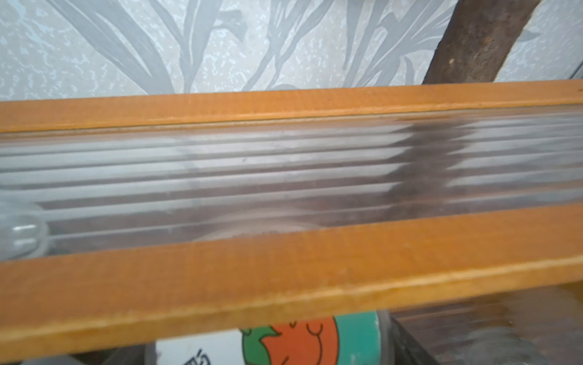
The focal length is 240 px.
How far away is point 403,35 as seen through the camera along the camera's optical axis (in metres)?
0.444

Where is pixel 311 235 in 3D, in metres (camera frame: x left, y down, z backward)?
(-0.005, 0.013, -0.066)

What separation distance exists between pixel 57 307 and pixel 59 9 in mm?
437

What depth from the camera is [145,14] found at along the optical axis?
1.088 ft

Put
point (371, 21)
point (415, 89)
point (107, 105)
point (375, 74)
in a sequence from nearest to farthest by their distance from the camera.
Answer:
point (107, 105)
point (415, 89)
point (371, 21)
point (375, 74)

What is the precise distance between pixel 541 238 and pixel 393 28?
0.451 meters

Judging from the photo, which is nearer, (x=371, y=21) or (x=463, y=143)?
(x=463, y=143)

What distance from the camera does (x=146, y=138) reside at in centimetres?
9.9

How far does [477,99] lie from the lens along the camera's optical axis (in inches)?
5.48

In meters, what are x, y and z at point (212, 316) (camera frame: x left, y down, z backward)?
(0.017, 0.026, -0.049)

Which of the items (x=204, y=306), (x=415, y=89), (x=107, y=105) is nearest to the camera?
(x=204, y=306)

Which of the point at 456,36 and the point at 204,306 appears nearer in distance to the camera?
the point at 204,306

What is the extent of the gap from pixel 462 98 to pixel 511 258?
0.331ft

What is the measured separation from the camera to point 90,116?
0.103 m

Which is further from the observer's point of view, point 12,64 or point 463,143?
point 12,64

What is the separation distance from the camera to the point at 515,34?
0.218 meters

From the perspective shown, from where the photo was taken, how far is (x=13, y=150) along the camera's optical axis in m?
0.087

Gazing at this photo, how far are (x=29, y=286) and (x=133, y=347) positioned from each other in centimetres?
3.5

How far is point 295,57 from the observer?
1.377ft

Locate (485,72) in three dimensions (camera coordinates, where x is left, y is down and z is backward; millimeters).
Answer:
(-168, -89, -233)

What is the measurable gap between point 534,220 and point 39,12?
0.509 m

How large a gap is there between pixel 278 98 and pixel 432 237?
8.9 cm

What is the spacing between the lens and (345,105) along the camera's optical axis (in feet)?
0.408
